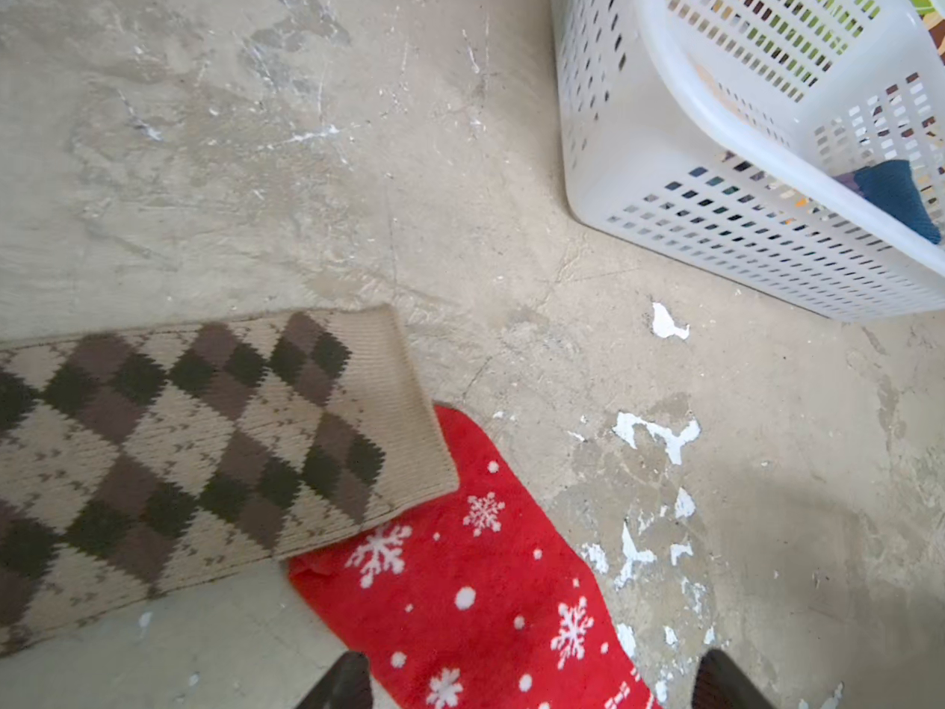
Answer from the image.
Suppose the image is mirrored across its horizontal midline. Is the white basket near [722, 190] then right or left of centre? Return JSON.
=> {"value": "right"}
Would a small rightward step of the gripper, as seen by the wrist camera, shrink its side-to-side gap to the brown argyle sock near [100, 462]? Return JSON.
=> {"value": "no"}
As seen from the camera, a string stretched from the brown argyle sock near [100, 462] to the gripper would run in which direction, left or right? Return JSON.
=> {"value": "right"}
